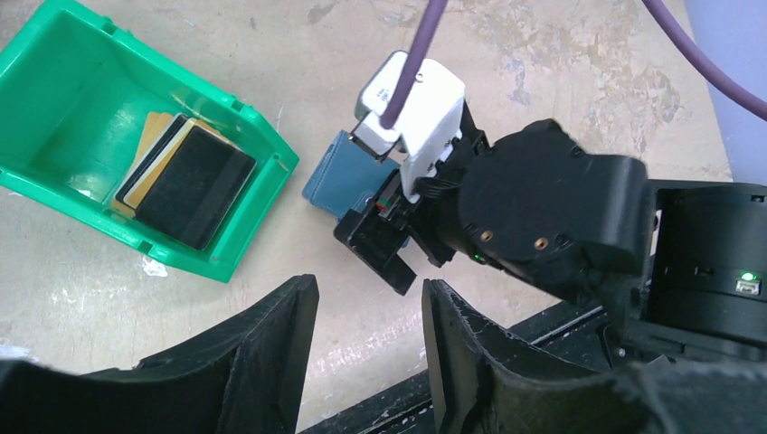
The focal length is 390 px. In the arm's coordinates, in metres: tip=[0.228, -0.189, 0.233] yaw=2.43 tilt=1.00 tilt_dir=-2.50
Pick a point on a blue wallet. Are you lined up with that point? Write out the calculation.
Blue wallet: pixel (347, 178)
Going straight down, the gripper lands at: (300, 274)
Offset right in the image: about 0.039 m
Offset up in the image: about 0.090 m
Image right, in the arm's axes = (cos(yaw), sin(yaw)) = (cos(2.43), sin(2.43)) = (-0.757, 0.653)
Image up, in the arm's axes = (-sin(yaw), cos(yaw)) = (-0.653, -0.757)
Move = offset right * image right + offset up * image up = 0.039 * (-0.757, 0.653) + 0.090 * (-0.653, -0.757) = (-0.088, -0.043) m
Goal = tip + move = (0.228, -0.189) + (-0.088, -0.043) = (0.140, -0.232) m
Distance to move = sqrt((-0.088)^2 + (-0.043)^2) = 0.098 m
Lined up (within 0.02 m)? 0.098 >= 0.02, so no
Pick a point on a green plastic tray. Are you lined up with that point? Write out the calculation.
Green plastic tray: pixel (86, 79)
Going straight down, the gripper lands at: (300, 274)
Offset right in the image: about -0.157 m
Offset up in the image: about 0.134 m
Image right, in the arm's axes = (cos(yaw), sin(yaw)) = (cos(2.43), sin(2.43)) = (-0.757, 0.653)
Image up, in the arm's axes = (-sin(yaw), cos(yaw)) = (-0.653, -0.757)
Move = offset right * image right + offset up * image up = -0.157 * (-0.757, 0.653) + 0.134 * (-0.653, -0.757) = (0.031, -0.204) m
Goal = tip + move = (0.228, -0.189) + (0.031, -0.204) = (0.259, -0.393) m
Distance to move = sqrt(0.031^2 + (-0.204)^2) = 0.206 m
Lined up (within 0.02 m)? 0.206 >= 0.02, so no
